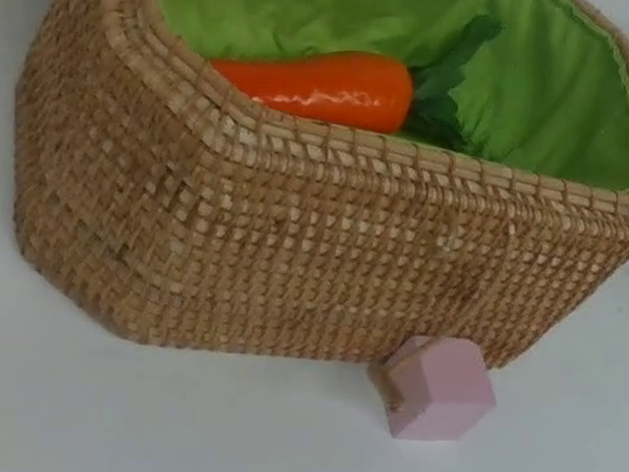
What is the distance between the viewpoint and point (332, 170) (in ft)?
1.41

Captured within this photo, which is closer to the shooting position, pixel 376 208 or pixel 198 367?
pixel 376 208

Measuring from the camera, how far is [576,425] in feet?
1.90

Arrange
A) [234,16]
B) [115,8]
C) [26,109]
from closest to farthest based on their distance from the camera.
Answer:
[115,8]
[26,109]
[234,16]

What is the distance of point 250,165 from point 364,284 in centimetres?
9.1

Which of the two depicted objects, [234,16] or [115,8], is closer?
[115,8]

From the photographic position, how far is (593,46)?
57.8 cm

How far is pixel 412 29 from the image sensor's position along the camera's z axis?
0.59 metres

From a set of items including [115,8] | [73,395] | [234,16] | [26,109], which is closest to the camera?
[115,8]

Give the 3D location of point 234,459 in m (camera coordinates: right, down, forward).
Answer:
(-0.032, 0.091, 0.478)

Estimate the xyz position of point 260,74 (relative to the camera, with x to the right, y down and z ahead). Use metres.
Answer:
(-0.023, -0.071, 0.531)

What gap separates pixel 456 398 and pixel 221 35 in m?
0.21

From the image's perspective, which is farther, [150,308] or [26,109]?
[26,109]

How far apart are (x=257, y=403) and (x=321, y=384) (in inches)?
1.39

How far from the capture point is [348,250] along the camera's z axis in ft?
1.52

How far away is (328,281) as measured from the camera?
478mm

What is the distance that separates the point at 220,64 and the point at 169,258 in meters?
0.11

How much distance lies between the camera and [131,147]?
0.44m

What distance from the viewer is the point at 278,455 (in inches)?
19.28

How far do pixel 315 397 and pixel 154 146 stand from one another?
0.483 feet

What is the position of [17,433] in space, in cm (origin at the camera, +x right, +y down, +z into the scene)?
(-10.9, 7.3, 44.5)

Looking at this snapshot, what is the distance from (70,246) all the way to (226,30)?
15.1 centimetres

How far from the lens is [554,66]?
0.60 meters
